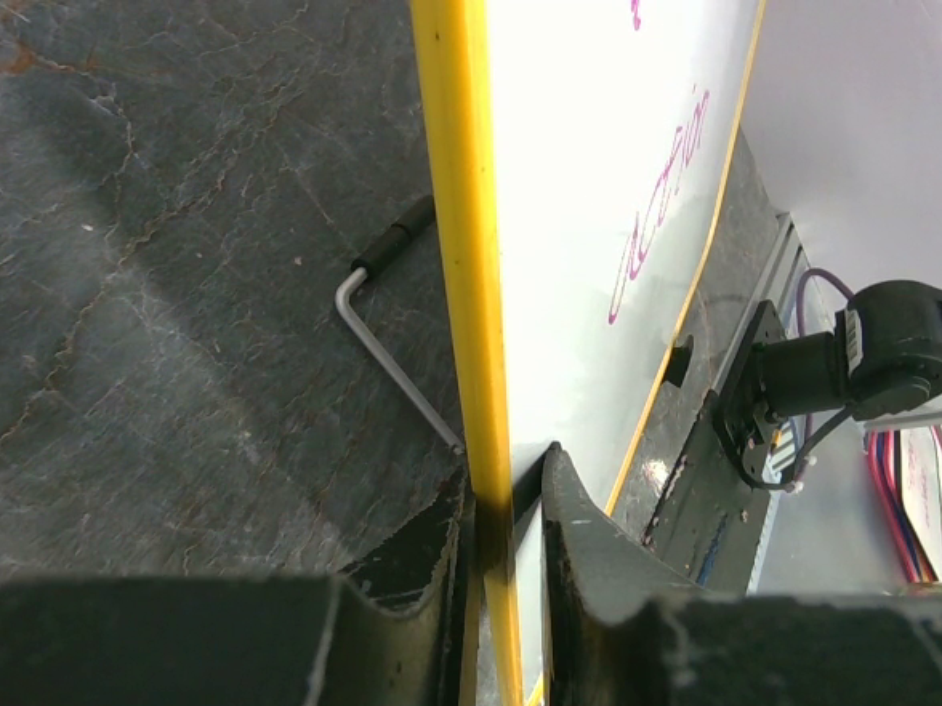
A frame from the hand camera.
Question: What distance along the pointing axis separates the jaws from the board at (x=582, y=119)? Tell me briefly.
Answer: 2.2 centimetres along the approach axis.

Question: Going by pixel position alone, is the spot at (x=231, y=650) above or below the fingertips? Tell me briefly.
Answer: In the image, the spot at (x=231, y=650) is below the fingertips.

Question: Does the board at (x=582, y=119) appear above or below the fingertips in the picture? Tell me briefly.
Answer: The board at (x=582, y=119) appears above the fingertips in the picture.

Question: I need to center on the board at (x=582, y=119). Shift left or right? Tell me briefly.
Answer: From what I can see, right.

